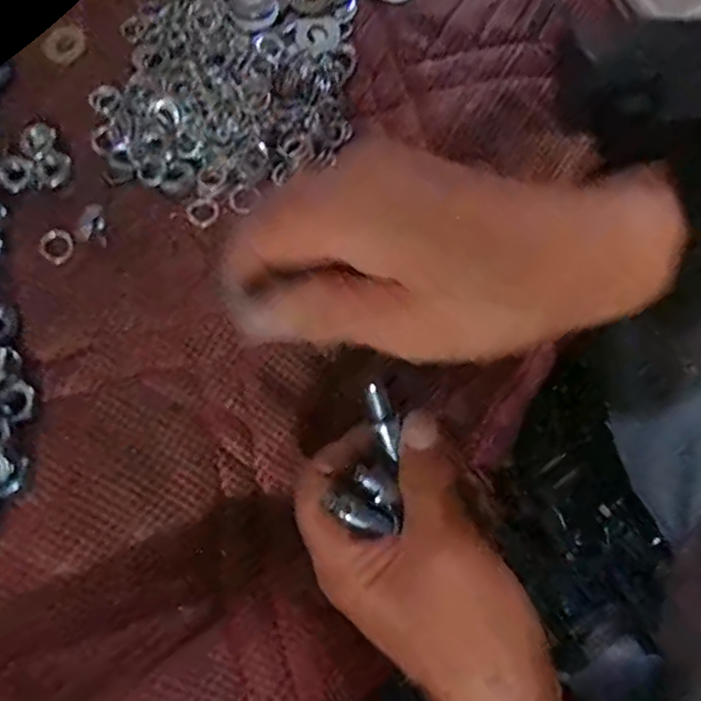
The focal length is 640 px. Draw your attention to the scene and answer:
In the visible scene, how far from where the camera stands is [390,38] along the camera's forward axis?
31.4cm

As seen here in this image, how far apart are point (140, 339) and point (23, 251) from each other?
6.4 centimetres

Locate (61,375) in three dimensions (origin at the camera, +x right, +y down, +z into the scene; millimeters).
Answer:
(-120, 11, 266)

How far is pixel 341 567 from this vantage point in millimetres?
236

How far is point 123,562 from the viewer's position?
0.789 ft

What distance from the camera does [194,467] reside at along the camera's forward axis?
260mm

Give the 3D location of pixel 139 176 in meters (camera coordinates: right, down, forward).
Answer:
(-0.095, -0.078, 0.288)

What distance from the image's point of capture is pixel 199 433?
10.45 inches

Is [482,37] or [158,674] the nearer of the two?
[158,674]

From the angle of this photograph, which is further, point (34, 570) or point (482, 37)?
point (482, 37)

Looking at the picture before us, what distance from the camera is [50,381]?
0.870ft

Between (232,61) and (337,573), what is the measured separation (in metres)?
0.227

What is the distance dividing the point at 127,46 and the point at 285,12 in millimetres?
80

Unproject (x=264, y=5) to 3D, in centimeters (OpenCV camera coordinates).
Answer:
(-4.1, -16.5, 30.7)

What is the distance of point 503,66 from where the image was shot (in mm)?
306

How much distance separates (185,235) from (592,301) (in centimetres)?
17.5

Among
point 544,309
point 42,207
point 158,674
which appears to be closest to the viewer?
point 544,309

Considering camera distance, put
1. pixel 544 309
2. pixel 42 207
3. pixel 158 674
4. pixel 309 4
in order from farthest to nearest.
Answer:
pixel 309 4, pixel 42 207, pixel 158 674, pixel 544 309

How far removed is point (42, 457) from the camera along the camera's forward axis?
0.253 meters

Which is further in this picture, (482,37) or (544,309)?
(482,37)

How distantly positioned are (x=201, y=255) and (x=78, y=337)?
0.062 metres

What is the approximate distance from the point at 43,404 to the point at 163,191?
0.105 meters

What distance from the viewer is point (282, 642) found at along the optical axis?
0.236 m
